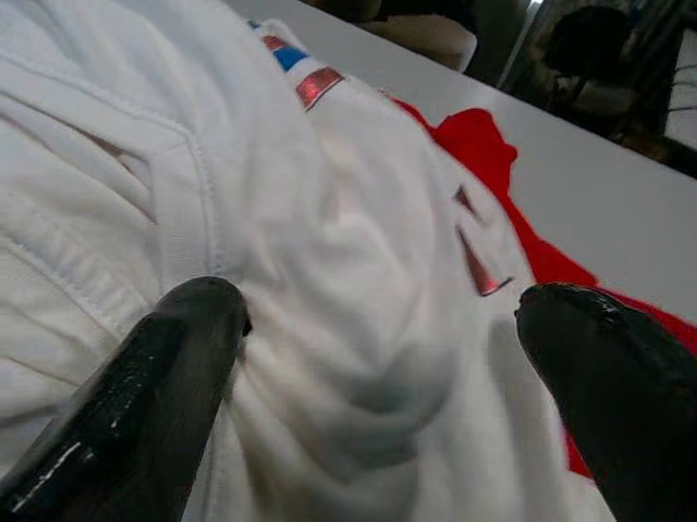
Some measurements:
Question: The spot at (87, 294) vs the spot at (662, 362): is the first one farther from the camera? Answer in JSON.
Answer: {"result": true}

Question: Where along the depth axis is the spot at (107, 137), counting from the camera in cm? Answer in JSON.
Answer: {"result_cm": 10.5}

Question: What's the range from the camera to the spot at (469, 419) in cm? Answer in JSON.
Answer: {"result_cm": 11.0}

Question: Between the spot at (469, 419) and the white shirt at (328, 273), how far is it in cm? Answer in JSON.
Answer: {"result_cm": 5.1}

